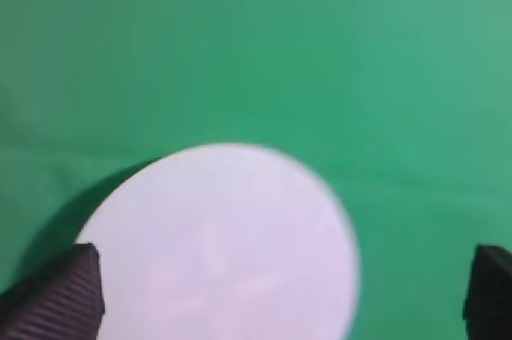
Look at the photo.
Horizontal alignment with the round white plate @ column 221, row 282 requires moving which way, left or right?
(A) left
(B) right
(A) left
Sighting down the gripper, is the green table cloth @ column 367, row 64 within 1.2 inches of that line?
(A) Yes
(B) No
(B) No
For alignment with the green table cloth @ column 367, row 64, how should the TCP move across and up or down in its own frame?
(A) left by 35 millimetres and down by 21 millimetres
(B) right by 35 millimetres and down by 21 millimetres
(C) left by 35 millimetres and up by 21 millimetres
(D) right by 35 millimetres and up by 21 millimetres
(D) right by 35 millimetres and up by 21 millimetres
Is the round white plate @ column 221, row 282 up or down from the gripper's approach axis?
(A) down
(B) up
(A) down
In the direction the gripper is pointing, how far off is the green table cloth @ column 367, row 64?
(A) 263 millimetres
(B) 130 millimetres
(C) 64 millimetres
(B) 130 millimetres
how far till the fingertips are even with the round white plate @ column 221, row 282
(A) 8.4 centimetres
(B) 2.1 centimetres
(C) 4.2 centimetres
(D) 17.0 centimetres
(A) 8.4 centimetres
